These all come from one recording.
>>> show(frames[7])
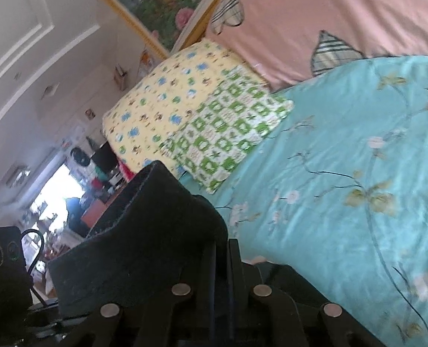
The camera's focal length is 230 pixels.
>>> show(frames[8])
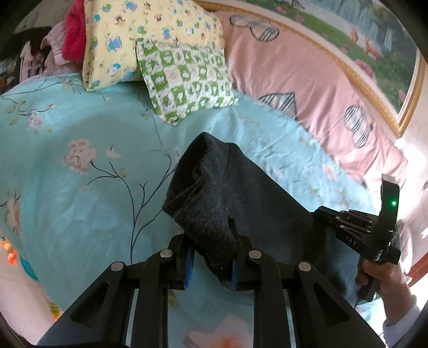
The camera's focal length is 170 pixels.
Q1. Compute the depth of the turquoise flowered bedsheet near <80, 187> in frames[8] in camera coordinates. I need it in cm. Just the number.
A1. 15.4

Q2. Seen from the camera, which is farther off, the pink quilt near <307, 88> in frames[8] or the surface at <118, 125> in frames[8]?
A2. pink quilt near <307, 88> in frames[8]

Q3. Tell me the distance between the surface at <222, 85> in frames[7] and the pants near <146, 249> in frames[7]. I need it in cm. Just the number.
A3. 64.8

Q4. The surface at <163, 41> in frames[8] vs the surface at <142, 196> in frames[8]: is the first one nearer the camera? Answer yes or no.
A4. No

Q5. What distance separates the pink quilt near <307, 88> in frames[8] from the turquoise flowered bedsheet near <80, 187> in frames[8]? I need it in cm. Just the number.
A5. 72.9

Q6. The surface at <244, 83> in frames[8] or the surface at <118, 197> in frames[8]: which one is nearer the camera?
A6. surface at <118, 197> in frames[8]

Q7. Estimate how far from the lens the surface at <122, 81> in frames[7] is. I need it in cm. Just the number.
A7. 269.0

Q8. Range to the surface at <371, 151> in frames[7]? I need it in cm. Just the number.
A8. 29.7

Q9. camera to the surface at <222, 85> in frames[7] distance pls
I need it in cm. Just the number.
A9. 67.8

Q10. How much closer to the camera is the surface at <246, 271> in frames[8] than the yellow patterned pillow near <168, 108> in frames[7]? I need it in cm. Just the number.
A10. 64.1

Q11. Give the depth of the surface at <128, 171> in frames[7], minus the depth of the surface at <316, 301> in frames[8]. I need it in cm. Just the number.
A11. 71.3

